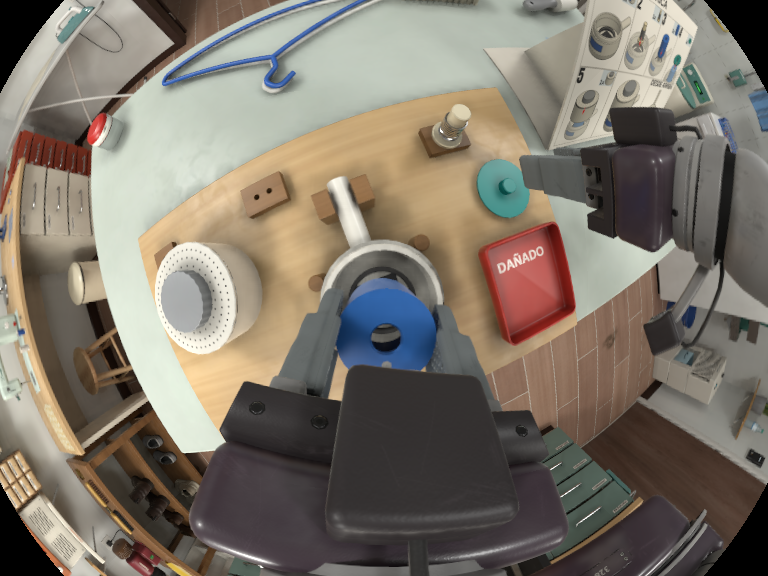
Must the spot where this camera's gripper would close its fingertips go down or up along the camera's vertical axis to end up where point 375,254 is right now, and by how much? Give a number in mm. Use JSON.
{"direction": "up", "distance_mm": 49}

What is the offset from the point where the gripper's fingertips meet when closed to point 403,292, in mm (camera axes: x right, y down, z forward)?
(9, -15, -26)

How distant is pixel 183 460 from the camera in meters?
1.075

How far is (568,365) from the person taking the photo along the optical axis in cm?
127.4

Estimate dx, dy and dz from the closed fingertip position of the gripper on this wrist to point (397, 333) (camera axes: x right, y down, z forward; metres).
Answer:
(0.012, 0.028, 0.096)

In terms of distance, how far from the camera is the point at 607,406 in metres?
1.358

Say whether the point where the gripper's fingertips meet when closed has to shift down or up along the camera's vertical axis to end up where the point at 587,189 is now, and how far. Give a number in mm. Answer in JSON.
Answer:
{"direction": "up", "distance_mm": 72}

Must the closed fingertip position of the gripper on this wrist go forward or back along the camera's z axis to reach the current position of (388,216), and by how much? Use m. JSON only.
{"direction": "forward", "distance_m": 0.111}

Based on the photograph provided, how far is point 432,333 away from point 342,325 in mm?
48

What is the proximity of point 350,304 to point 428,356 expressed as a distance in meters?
0.051

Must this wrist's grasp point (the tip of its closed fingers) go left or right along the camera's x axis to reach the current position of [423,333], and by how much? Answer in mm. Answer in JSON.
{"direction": "right", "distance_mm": 20}

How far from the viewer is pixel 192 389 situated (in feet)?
0.986

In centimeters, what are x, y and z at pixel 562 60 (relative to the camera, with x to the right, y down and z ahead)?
(26.0, -33.1, 20.6)

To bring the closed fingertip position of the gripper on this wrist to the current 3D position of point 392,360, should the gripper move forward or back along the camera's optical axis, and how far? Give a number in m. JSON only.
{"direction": "back", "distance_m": 0.021}

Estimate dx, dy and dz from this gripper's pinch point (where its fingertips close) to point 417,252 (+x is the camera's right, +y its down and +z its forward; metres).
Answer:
(0.028, -0.048, 0.068)

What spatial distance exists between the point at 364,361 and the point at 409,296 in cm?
4.2

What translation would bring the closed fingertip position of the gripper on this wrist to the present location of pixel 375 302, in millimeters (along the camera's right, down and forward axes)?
(-6, -10, -26)

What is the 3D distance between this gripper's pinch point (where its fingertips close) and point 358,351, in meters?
0.032

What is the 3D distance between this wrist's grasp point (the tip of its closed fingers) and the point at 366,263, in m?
0.097

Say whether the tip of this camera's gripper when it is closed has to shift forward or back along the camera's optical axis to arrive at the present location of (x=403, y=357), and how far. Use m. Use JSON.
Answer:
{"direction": "back", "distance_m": 0.021}
